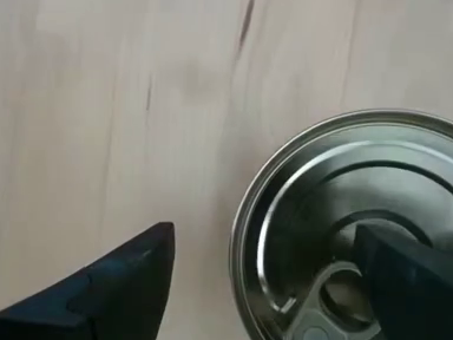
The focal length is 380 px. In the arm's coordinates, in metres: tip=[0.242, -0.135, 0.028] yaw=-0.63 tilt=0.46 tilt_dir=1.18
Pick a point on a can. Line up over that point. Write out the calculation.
Can: at (391, 168)
Where the gripper would land: (256, 236)
Error right in the image ≈ 0.041 m
Error up in the image ≈ 0.020 m
Image right, in the arm's axes = (cos(yaw), sin(yaw)) = (cos(-0.63), sin(-0.63)) = (0.808, -0.589)
Image up, in the arm's axes = (-sin(yaw), cos(yaw)) = (0.589, 0.808)
Move = error right × image right + error up × image up = 0.041 × (0.808, -0.589) + 0.020 × (0.589, 0.808) = (0.045, -0.008) m
New position = tip + move = (0.242, -0.135) + (0.045, -0.008) = (0.287, -0.143) m
Length of the move = √(0.045² + (-0.008)²) = 0.046 m
Already lined up (within 0.02 m)? 0.046 ≥ 0.02, so no
